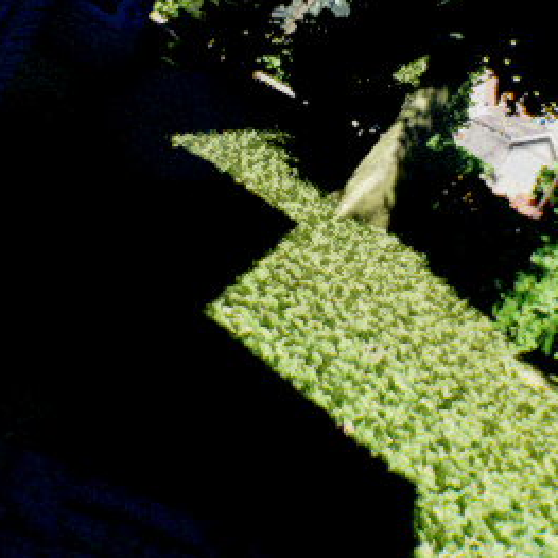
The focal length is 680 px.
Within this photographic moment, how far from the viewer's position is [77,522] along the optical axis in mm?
3447

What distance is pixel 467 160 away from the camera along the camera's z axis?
54037 millimetres

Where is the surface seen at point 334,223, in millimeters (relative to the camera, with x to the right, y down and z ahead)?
(975, -1016, 11779)

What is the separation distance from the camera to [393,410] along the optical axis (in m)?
6.35

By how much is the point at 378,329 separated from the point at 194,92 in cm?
1033

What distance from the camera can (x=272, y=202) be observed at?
35.2 ft

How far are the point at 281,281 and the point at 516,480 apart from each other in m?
3.02

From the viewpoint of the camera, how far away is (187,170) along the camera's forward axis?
9.32 metres

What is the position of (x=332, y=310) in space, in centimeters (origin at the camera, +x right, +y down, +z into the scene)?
(60, 28, 764)

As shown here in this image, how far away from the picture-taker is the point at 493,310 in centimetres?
1117

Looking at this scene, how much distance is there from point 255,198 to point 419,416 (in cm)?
474

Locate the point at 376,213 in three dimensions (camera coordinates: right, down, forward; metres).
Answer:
(1.93, -1.35, 13.23)

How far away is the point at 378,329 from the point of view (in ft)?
26.3

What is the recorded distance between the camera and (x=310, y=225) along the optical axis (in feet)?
34.9

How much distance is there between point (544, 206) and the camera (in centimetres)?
4246

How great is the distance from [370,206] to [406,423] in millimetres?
7447

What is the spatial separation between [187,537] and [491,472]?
3420 mm
